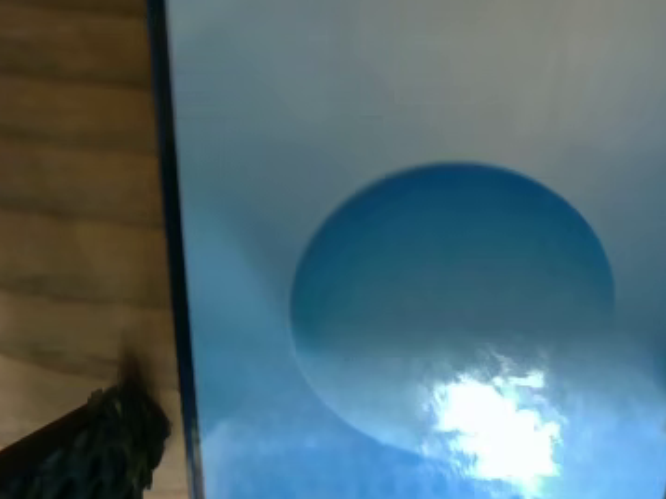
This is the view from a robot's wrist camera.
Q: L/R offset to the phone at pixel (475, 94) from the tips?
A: right 0.8 centimetres
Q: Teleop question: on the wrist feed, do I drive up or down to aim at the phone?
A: up
